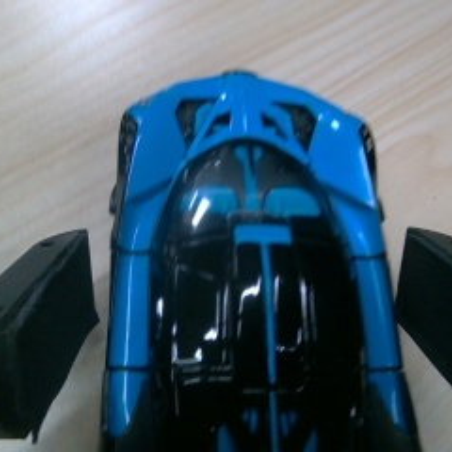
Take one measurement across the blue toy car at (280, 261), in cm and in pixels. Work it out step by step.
Physical span ≈ 5.4 cm
Edge pixels: (112, 261), (385, 261)
Span in the image = 385 - 112 = 273 px
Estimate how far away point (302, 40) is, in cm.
15.4
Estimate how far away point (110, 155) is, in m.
0.130
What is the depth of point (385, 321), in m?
0.077
